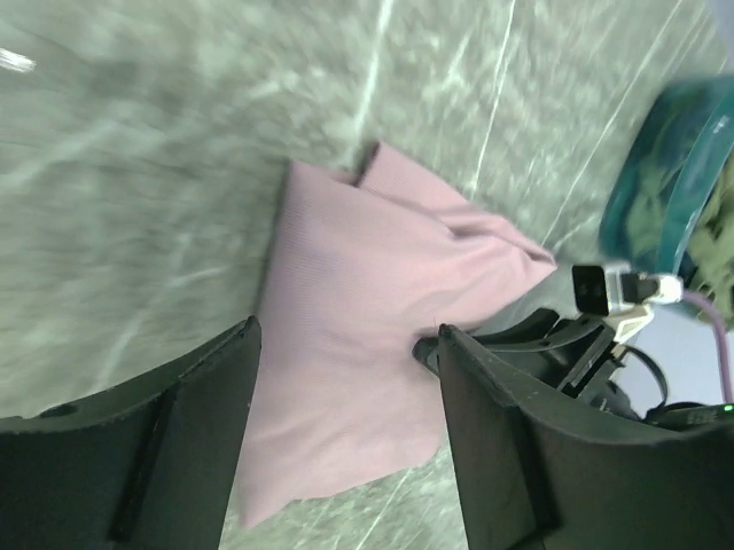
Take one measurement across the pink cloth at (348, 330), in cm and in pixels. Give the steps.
Actual span ≈ 22.0 cm
Edge pixels: (241, 497), (444, 183)
Span in pixels = √((444 − 241)² + (497 − 183)²) = 374 px
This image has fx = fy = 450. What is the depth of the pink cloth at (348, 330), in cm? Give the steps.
Distance = focal length × actual span ÷ span in pixels = 450 × 22.0 ÷ 374 = 26.5 cm
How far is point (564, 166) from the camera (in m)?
0.382
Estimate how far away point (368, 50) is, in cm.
23.0
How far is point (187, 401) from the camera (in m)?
0.091
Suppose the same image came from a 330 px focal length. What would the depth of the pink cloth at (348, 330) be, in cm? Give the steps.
Distance = focal length × actual span ÷ span in pixels = 330 × 22.0 ÷ 374 = 19.4 cm
